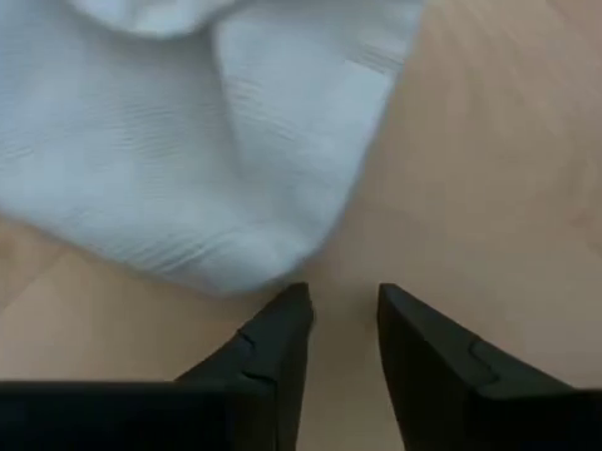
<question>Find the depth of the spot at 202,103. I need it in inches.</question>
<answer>approximately 4.1 inches</answer>
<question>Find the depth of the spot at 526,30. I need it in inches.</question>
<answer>approximately 4.8 inches</answer>
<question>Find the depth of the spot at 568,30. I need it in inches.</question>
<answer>approximately 4.9 inches</answer>
